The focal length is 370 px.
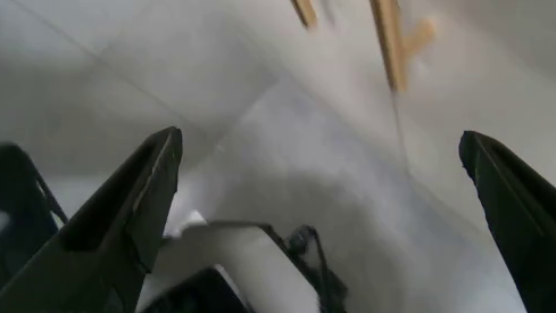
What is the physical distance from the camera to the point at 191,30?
66.3 centimetres

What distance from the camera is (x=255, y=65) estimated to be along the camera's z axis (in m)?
0.814

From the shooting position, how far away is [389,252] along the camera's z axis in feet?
2.390

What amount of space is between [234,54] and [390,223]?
0.465 m

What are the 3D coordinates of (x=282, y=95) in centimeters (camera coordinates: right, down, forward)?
(1.3, -15.1, 92.0)

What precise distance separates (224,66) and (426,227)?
0.513 meters

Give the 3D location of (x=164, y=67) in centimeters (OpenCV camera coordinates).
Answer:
(-20.5, -16.1, 68.4)

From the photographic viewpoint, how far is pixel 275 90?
0.920m

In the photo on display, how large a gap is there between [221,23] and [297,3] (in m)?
0.495

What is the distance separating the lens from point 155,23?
0.613 metres

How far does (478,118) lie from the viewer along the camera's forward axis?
213mm

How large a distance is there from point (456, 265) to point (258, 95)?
1.827 ft

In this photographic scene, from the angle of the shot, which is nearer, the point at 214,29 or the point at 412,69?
the point at 412,69

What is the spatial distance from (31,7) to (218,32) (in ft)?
0.969

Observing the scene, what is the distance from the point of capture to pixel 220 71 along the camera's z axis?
76.7cm

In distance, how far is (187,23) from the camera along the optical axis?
0.646 metres

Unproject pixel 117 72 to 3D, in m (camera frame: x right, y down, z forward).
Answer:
(-0.271, -0.143, 0.643)

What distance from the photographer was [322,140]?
0.850 meters

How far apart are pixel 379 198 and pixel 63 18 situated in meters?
0.626
